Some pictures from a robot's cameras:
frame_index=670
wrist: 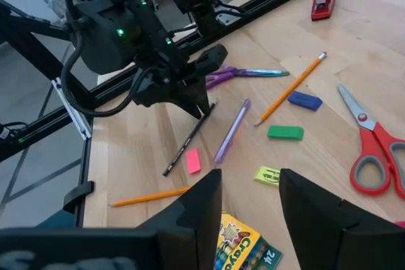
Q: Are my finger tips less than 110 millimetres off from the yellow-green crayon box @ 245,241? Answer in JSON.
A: {"value": false}
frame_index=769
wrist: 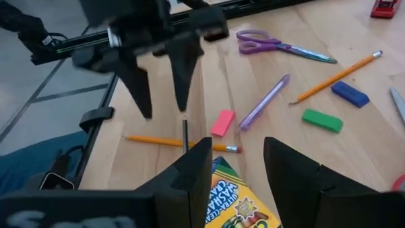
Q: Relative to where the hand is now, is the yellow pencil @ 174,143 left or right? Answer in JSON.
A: {"value": "left"}
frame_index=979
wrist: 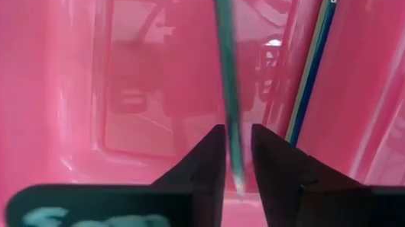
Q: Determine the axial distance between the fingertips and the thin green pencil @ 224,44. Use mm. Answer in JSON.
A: {"value_mm": 22}
